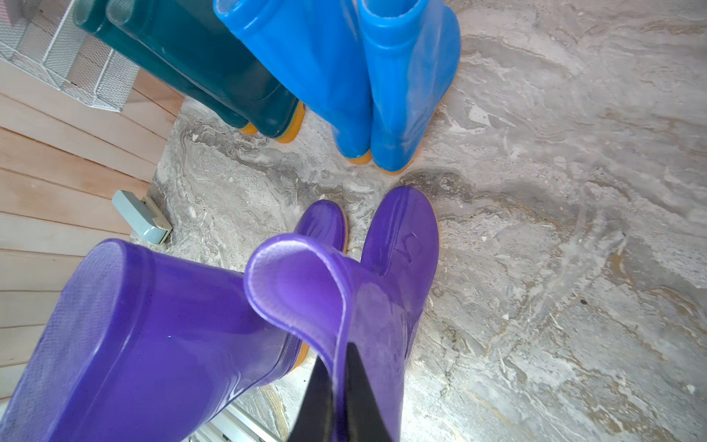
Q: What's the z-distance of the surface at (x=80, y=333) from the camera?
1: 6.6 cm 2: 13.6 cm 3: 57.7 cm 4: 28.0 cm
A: 2
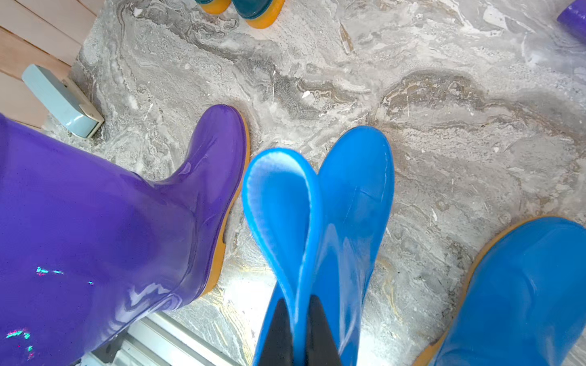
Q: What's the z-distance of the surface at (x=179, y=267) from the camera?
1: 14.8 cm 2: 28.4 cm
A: 2
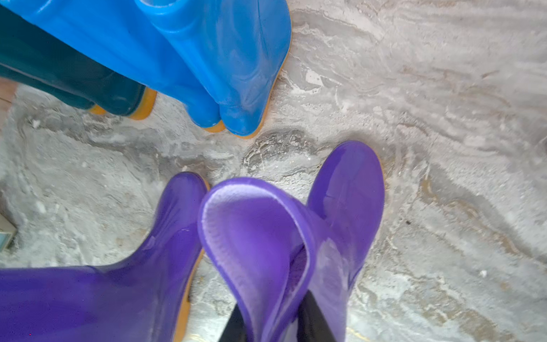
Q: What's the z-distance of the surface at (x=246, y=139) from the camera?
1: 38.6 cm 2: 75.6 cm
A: 1
